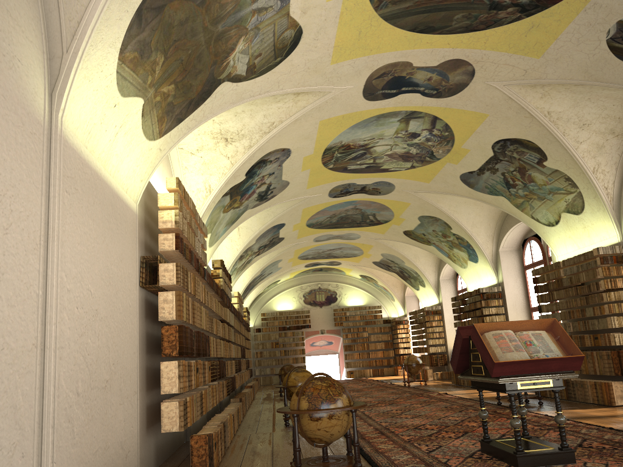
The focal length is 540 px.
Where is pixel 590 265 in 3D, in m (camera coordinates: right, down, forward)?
(7.20, 0.55, 13.93)

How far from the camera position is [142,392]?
849cm

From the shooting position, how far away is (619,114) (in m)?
12.5

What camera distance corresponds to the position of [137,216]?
8371 mm

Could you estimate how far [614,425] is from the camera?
10157 mm

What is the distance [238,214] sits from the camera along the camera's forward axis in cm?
1619

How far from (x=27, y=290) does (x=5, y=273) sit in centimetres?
39

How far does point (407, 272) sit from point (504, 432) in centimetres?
2095

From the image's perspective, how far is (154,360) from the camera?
9.43 meters

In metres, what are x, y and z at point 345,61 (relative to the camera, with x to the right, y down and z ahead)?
(0.66, -3.59, 10.55)

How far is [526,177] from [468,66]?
5352mm

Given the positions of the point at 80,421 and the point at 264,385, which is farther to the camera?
the point at 264,385

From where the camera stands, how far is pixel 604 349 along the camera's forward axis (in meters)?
14.1

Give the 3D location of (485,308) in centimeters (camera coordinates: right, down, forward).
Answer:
(675, 249, 2090)

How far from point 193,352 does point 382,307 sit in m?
29.9

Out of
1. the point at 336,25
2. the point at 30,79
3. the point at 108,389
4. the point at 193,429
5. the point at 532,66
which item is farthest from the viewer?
the point at 193,429

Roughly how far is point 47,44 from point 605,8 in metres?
8.74

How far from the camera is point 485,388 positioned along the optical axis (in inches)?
317

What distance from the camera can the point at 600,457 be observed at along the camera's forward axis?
7453 mm

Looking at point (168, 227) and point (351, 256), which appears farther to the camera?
point (351, 256)

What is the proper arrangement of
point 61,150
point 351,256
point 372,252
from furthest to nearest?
point 351,256 → point 372,252 → point 61,150

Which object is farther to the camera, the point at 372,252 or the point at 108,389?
the point at 372,252

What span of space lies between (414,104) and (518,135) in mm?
2967
